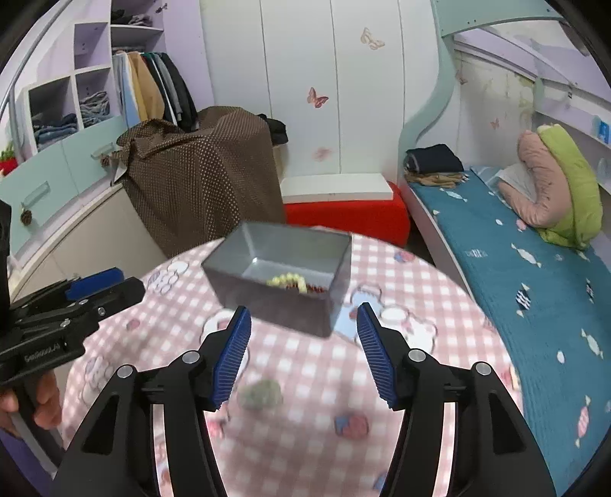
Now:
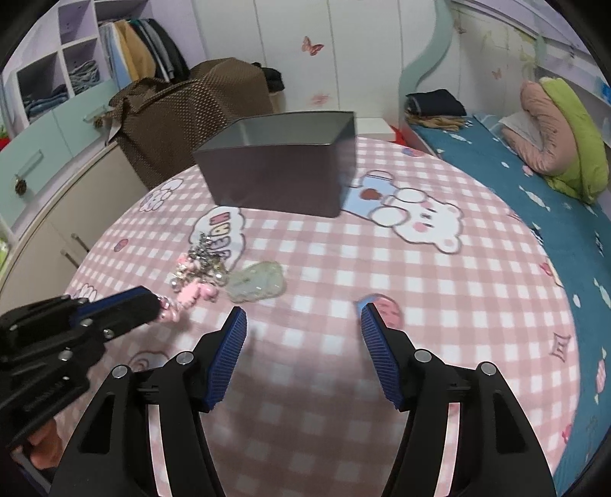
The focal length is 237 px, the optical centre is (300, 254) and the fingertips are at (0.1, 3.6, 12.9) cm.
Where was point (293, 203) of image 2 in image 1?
[291, 320]
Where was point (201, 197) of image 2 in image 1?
[207, 292]
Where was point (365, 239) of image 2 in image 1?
[348, 363]
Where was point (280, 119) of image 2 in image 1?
[285, 232]
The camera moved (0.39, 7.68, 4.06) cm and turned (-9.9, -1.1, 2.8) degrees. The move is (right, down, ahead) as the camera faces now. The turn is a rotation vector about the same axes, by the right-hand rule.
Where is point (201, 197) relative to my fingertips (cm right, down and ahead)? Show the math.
In image 1: (207, 292)
Lens distortion: too large to triangulate
Estimated depth ≈ 27.1 cm
Right of the camera ≈ -12.3 cm
Down from the camera ≈ -7.2 cm
Offset = (right, down, depth) - fingertips = (-12.3, -7.2, 27.1) - (0.1, 3.6, 12.9) = (-12.4, -10.8, 14.2) cm
Between the fingers? no
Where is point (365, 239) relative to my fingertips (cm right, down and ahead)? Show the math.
In image 1: (348, 363)
Lens distortion: too large to triangulate
Estimated depth ≈ 18.0 cm
Right of the camera ≈ 5.1 cm
Down from the camera ≈ -1.1 cm
Offset = (right, down, depth) - fingertips = (5.1, -1.1, 18.0) - (0.1, 3.6, 12.9) = (5.0, -4.7, 5.1) cm
Between the fingers? no
